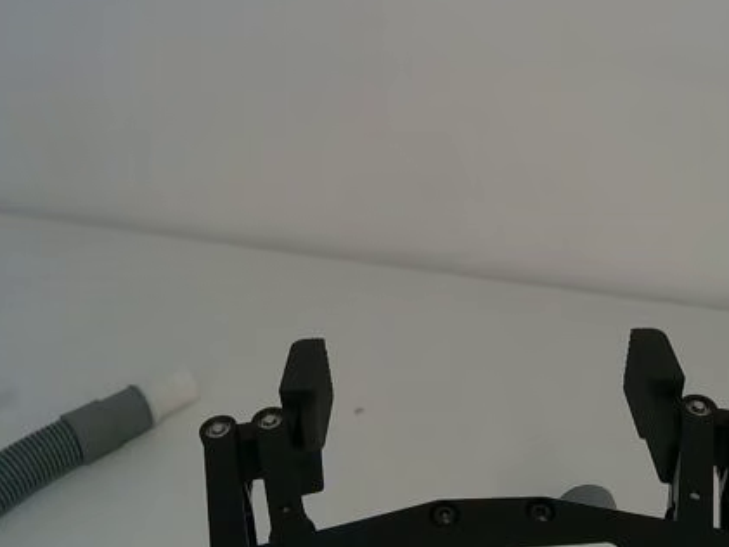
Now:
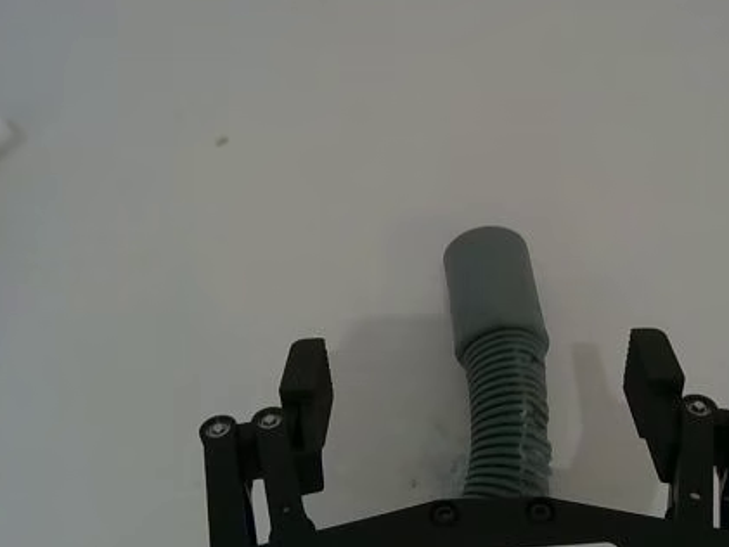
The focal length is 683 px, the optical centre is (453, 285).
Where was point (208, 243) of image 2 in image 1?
[357, 487]
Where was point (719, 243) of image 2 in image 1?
out of view
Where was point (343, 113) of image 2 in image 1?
[451, 395]
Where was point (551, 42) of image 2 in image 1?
[598, 354]
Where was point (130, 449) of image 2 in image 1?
out of view
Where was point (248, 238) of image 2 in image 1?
[388, 485]
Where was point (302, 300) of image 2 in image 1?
hidden
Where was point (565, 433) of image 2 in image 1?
out of view
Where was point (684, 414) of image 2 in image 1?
on the gripper
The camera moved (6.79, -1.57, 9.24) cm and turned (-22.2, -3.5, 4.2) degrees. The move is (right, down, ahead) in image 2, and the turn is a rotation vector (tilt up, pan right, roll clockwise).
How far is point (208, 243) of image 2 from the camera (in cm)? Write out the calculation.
In image 1: (357, 487)
Lens distortion: small
Without the rotation = (357, 487) rotated by (22.2, 3.5, -4.2) degrees = (407, 221)
Shift in x = 407 - 208 = 199 px
Pixels from centre = 407 - 453 = -46 px
Depth = (focal length * move right - pixels from centre * move ahead) / shift = (683 * 6.79 - (-46) * 9.24) / 199 = (4637.57 - (-425.04)) / 199 = 5062.61 / 199 = 25.4 cm
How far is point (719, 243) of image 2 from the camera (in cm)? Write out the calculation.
In image 1: out of view, so can't triangulate
Estimated depth ≈ 24.3 cm
